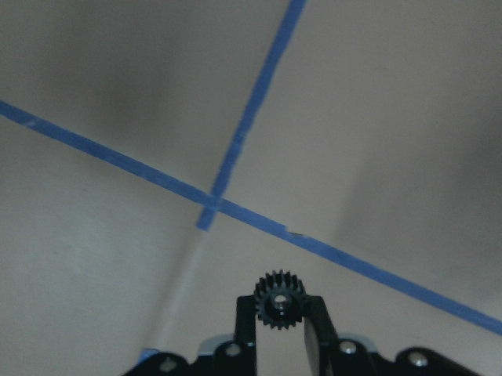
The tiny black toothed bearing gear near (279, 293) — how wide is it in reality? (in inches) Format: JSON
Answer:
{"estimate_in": 0.8}
